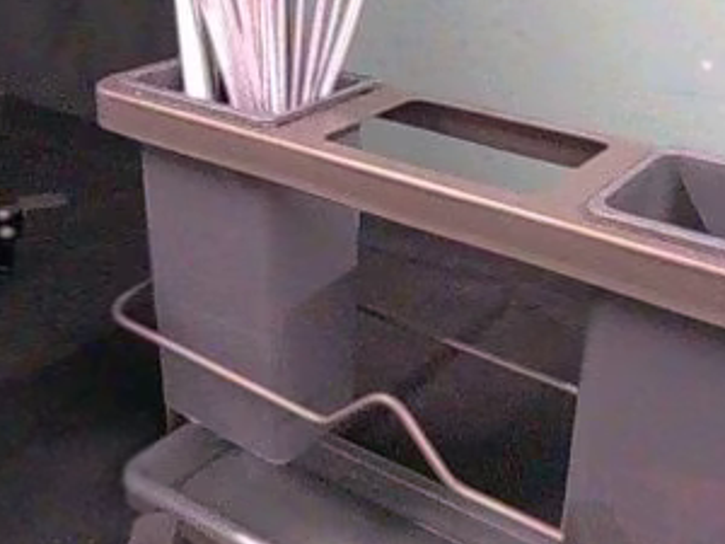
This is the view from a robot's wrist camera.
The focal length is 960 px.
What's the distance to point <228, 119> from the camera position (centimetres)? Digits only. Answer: 26.1
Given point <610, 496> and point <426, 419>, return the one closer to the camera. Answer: point <610, 496>
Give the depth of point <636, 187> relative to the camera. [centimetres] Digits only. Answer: 23.2
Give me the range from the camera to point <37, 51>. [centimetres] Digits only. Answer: 84.4
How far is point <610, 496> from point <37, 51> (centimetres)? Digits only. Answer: 74.8
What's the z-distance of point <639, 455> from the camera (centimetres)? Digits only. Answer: 22.9
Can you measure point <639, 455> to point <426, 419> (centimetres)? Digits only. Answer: 19.5
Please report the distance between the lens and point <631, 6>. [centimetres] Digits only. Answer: 76.1
